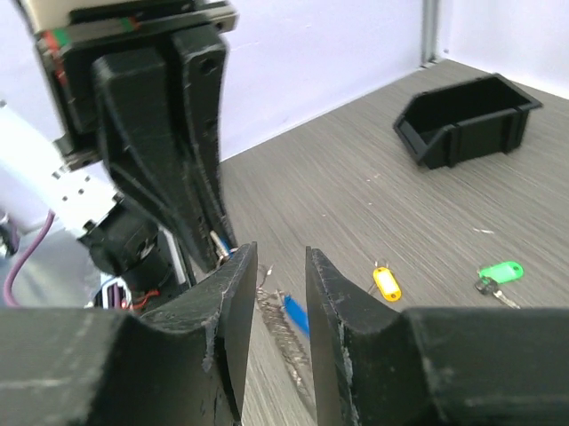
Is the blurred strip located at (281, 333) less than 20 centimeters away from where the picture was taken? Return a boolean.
false
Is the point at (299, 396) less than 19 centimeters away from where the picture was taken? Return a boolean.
false
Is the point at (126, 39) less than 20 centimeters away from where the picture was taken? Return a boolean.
true
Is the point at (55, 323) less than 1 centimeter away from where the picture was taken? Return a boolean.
false
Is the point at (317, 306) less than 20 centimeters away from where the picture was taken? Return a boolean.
true
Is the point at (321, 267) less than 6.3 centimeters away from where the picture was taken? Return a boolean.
false
